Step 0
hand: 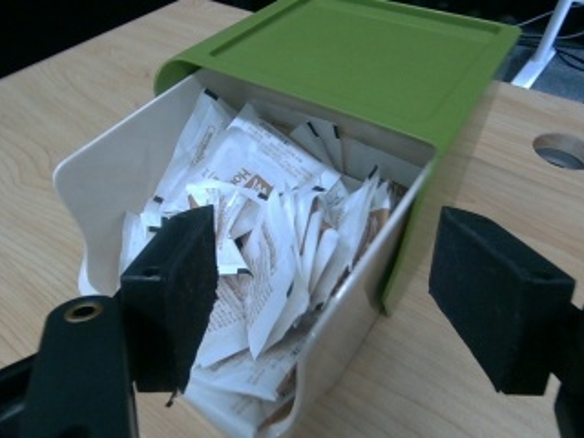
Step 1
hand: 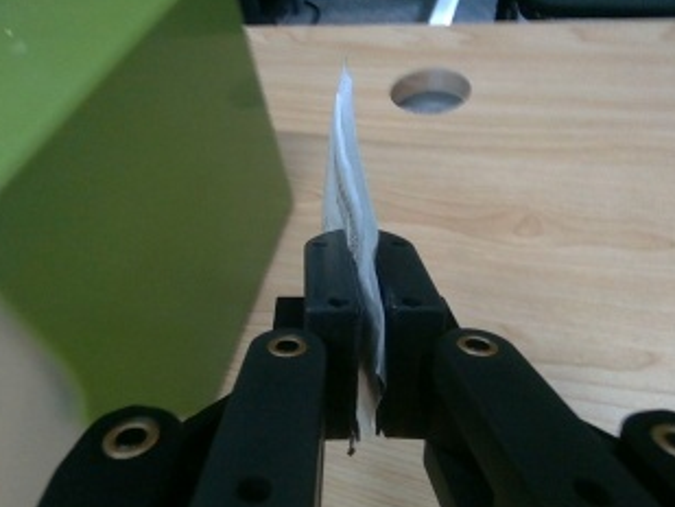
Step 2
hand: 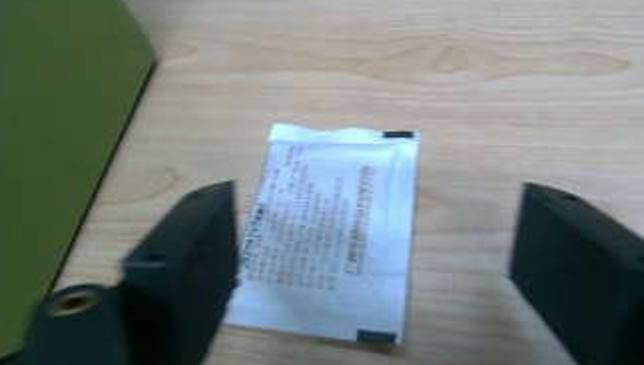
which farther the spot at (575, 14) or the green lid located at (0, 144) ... spot at (575, 14)
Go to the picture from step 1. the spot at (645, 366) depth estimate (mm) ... 181
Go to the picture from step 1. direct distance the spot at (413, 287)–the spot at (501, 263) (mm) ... 145
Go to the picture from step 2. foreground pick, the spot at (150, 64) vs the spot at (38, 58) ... spot at (38, 58)
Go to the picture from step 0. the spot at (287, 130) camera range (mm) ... 235
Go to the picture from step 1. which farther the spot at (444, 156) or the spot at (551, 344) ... spot at (444, 156)
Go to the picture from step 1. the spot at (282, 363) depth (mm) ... 68
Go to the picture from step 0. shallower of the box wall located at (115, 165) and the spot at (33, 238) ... box wall located at (115, 165)
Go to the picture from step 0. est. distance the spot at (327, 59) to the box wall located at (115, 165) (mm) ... 117
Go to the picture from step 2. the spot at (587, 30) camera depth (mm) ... 154
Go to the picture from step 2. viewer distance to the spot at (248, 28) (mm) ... 187
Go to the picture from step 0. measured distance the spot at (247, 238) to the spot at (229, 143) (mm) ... 51
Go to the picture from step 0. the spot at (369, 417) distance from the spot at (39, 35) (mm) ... 734
